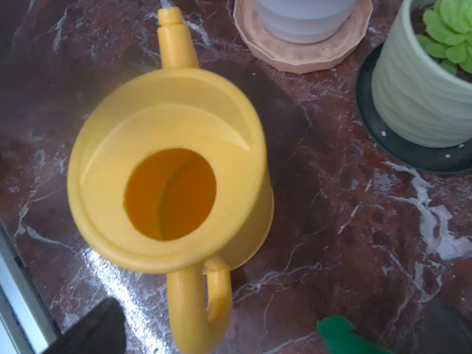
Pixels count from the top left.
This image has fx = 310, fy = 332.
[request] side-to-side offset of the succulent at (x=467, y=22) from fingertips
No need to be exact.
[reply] 13 centimeters to the right
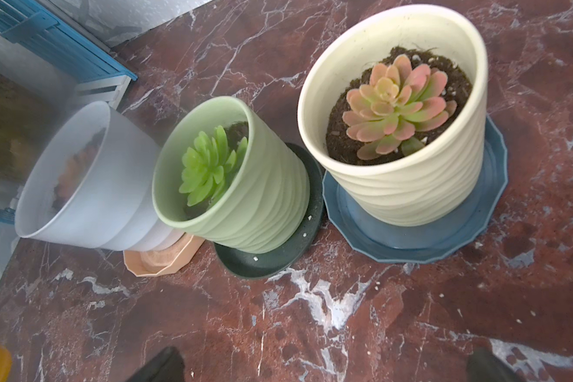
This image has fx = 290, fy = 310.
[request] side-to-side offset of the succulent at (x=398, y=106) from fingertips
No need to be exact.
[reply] 4 centimeters to the right
